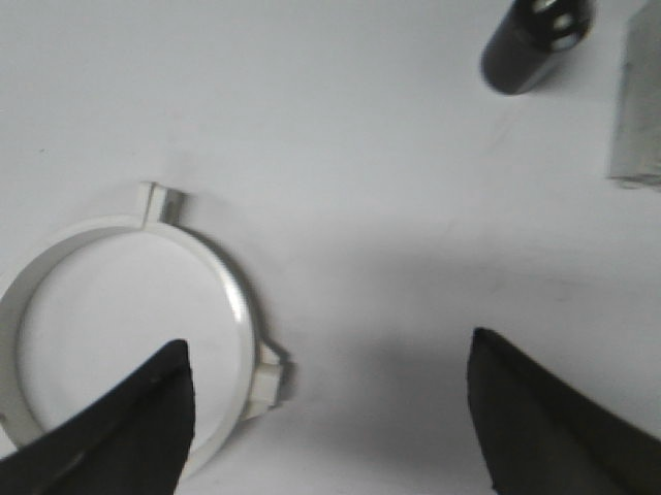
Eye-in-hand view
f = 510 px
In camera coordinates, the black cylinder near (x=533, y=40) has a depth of 189 mm.
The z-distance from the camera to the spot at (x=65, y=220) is 235 mm.
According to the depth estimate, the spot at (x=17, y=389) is 222 mm from the camera.
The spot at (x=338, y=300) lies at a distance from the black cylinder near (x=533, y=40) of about 130 mm.
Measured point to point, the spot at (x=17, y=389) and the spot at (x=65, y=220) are 76 mm apart.
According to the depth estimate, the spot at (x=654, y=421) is 223 mm from the camera.
